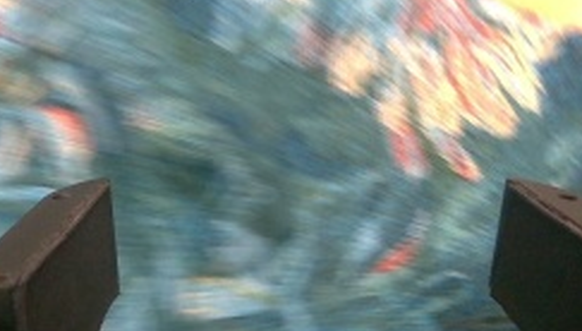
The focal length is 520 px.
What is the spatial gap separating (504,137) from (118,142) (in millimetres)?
103

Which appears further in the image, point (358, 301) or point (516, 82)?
point (516, 82)

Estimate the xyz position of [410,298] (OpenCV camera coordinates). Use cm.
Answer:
(2.7, 3.0, 11.8)

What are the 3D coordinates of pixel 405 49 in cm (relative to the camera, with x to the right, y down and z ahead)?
(3.4, -3.4, 15.7)

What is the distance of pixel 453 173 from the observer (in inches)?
5.24

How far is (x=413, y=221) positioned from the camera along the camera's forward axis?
0.13 m

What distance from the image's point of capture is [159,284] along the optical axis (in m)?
0.12

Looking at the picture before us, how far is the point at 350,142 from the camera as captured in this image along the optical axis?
139mm

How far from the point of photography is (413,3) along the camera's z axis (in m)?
0.17

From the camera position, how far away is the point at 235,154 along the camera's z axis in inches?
5.48

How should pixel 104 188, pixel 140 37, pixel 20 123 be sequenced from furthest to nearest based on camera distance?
1. pixel 140 37
2. pixel 20 123
3. pixel 104 188

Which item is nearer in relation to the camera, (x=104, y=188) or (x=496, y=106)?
(x=104, y=188)

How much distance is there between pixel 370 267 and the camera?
0.402 ft

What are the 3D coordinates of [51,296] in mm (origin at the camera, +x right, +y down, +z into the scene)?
(-33, 18, 69)

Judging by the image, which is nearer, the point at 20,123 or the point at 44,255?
the point at 44,255

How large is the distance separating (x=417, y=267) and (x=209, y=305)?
0.05 meters

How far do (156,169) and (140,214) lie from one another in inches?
0.51

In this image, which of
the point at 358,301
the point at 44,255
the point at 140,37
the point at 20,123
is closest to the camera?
the point at 44,255

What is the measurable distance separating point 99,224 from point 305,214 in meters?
0.06

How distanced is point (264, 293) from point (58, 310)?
0.185 feet

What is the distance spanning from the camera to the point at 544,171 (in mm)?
136

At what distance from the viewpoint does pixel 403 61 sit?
6.06 inches
